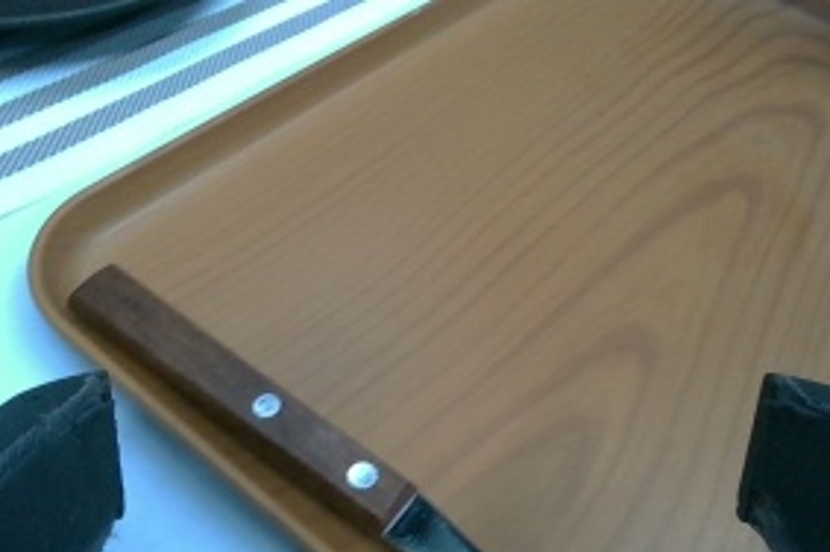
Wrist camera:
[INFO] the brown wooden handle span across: 1.4 centimetres
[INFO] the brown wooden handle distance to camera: 14.5 centimetres
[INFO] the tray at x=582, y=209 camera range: 21.5 centimetres
